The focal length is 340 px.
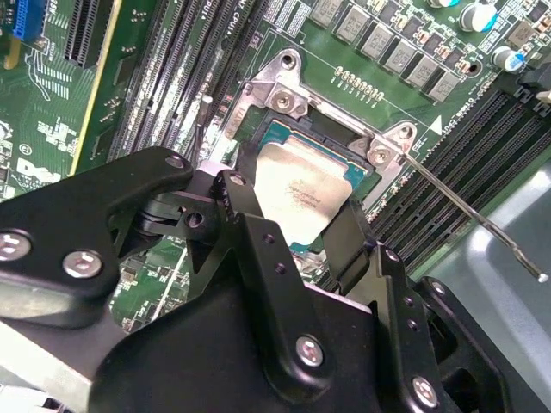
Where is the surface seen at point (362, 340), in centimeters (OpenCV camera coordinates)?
(2.1, 3.3, 8.2)

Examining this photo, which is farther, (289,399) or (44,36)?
(44,36)

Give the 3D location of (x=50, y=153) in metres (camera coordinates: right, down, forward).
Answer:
(-0.099, -0.023, 0.150)

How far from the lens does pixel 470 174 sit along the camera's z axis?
0.492 feet

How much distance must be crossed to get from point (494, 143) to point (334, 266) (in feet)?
0.277

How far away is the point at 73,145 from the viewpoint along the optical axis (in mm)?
147

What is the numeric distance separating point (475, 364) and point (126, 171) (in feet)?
0.349

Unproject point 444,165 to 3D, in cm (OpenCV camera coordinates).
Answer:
(7.5, -1.7, 14.8)

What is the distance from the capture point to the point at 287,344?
2.37 inches

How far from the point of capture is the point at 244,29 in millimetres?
121

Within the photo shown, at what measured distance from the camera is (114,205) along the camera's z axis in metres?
0.077

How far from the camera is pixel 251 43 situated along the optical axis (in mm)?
124

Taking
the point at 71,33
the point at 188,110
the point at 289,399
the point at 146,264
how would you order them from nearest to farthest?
the point at 289,399 < the point at 71,33 < the point at 188,110 < the point at 146,264

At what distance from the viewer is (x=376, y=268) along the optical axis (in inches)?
4.35

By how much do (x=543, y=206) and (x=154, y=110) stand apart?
16.9cm

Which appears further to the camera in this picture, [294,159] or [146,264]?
[146,264]

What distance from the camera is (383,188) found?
155 mm

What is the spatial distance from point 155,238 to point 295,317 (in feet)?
0.172

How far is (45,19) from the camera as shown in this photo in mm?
121

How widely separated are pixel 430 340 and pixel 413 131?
0.088 meters

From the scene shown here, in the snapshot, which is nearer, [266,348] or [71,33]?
[266,348]

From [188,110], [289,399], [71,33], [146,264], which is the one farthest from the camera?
[146,264]
